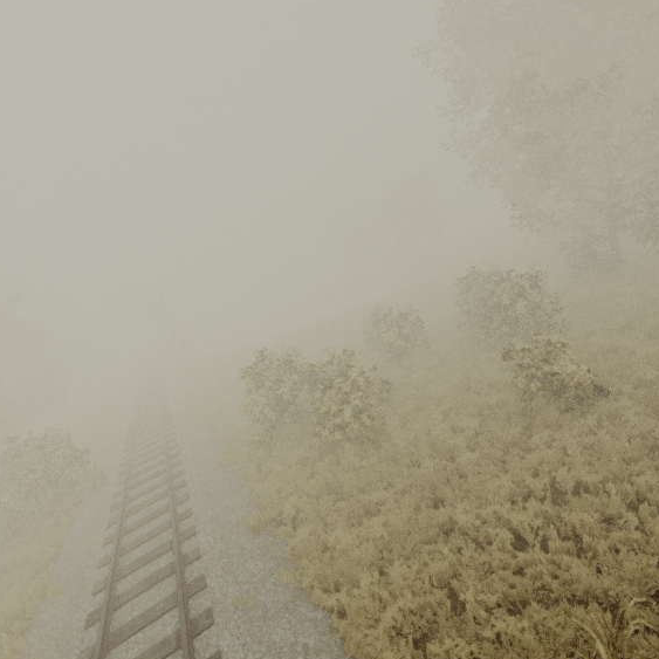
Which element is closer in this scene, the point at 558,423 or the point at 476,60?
the point at 558,423

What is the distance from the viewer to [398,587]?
647cm

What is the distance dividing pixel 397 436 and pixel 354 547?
13.3ft

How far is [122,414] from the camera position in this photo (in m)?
26.0

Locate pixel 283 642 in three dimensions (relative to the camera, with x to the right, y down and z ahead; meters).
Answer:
(-0.75, 5.16, 6.02)

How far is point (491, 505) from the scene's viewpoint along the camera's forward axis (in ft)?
25.5

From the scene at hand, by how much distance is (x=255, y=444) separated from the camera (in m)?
14.4

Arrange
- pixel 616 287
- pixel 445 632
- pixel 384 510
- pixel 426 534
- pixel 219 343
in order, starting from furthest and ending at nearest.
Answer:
pixel 219 343 > pixel 616 287 > pixel 384 510 > pixel 426 534 > pixel 445 632

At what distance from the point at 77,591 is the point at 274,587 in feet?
18.5

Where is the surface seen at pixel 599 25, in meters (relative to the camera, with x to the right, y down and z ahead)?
(13.63, -15.30, 19.49)

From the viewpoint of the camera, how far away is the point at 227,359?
3395 cm

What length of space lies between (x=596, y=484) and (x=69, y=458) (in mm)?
16854

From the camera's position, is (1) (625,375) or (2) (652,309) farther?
(2) (652,309)

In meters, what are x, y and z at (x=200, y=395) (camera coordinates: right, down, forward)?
(-8.10, 4.16, 23.35)

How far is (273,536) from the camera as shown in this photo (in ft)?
28.8

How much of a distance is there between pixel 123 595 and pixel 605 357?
48.6ft

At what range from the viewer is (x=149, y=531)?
33.4 ft

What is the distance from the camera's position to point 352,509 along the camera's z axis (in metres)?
8.67

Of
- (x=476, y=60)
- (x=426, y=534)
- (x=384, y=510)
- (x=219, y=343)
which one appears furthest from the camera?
(x=219, y=343)

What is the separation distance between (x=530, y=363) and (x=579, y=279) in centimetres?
1384

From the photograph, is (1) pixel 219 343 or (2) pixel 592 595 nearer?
(2) pixel 592 595
